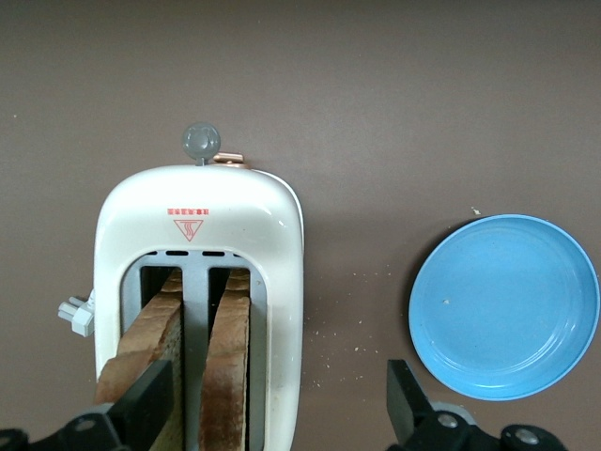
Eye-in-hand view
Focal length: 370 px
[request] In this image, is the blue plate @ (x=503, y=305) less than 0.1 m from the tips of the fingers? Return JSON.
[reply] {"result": false}
